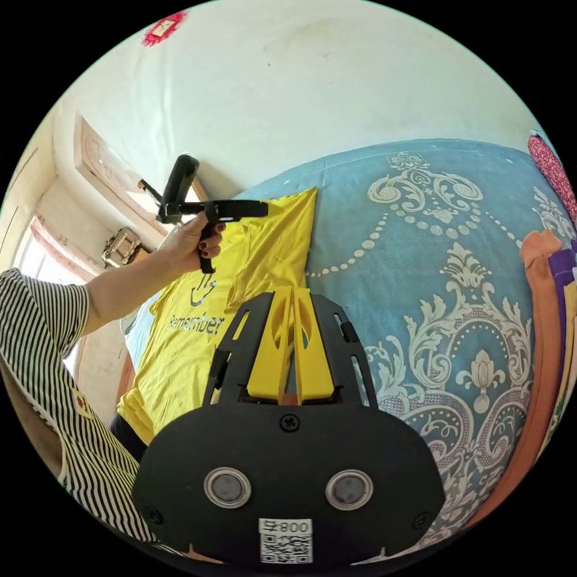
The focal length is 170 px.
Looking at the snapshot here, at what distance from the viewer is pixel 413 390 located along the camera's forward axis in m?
0.143

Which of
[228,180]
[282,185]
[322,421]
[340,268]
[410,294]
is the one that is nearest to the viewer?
[322,421]

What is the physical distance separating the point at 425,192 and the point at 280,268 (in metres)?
0.371

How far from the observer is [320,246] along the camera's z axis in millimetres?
335

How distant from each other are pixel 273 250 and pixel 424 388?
391 mm

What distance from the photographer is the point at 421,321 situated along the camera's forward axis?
17.4 centimetres

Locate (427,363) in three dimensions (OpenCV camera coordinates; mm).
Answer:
(160, 83, 148)

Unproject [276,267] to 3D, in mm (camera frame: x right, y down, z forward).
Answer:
(-31, -56, 361)

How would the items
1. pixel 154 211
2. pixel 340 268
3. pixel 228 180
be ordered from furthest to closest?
pixel 154 211, pixel 228 180, pixel 340 268

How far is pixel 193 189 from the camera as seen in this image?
821 millimetres

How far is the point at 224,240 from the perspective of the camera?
60.4 centimetres

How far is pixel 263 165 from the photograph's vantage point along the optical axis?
72.7cm

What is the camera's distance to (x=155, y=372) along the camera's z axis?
1.443ft

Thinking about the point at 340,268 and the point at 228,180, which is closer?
the point at 340,268

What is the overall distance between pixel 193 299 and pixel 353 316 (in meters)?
0.505

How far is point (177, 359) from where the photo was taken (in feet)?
1.340

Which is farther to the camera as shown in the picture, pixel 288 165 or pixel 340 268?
pixel 288 165

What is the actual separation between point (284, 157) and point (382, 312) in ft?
2.741

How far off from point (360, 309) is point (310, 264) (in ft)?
0.455

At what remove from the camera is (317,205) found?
41.5 centimetres

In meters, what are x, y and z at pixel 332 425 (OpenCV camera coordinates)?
(0.013, 0.043, 0.043)

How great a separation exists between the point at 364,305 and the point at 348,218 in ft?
0.686
